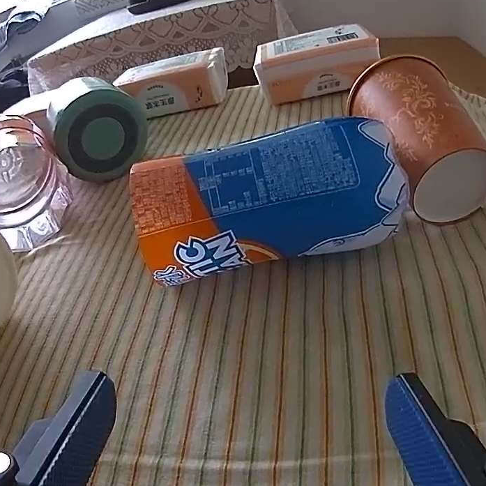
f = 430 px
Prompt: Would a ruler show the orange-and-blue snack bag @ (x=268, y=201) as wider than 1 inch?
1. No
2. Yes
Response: 2.

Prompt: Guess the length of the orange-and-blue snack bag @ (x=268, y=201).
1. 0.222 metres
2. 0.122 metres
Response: 2.

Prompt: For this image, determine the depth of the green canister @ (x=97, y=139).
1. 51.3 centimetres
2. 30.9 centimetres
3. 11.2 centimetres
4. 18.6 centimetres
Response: 2.

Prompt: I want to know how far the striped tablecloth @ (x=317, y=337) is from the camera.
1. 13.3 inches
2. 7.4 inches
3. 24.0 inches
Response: 2.

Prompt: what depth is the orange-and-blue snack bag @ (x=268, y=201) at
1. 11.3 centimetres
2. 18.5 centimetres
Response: 2.

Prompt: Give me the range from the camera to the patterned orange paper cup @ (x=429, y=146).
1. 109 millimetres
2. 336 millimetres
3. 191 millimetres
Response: 3.

